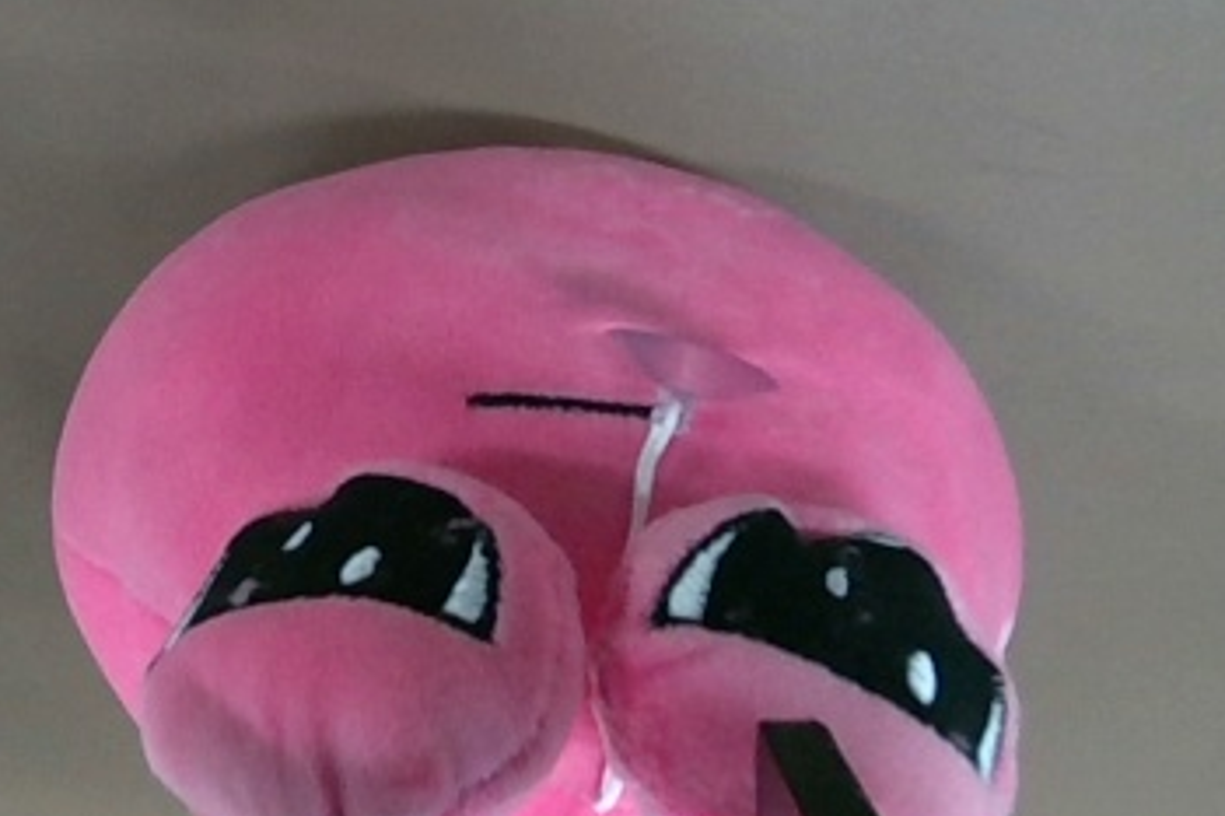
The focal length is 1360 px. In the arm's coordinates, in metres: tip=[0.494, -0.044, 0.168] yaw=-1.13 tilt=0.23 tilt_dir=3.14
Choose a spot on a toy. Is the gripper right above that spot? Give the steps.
Toy: at (533, 586)
Going straight down, the gripper lands at: (363, 750)
Gap right in the picture ≈ 0.020 m
Gap up in the picture ≈ 0.008 m
Picture right, in the arm's axes = (cos(yaw), sin(yaw)) = (cos(-1.13), sin(-1.13)) = (0.427, -0.904)
Picture up, in the arm's axes = (-sin(yaw), cos(yaw)) = (0.904, 0.427)
Move = gap right × picture right + gap up × picture up = 0.020 × (0.427, -0.904) + 0.008 × (0.904, 0.427) = (0.016, -0.015) m
Target = tip + move = (0.494, -0.044) + (0.016, -0.015) = (0.510, -0.059) m
Distance to move = √(0.016² + (-0.015)²) = 0.022 m
Lined up (within 0.02 m)? 0.022 ≥ 0.02, so no
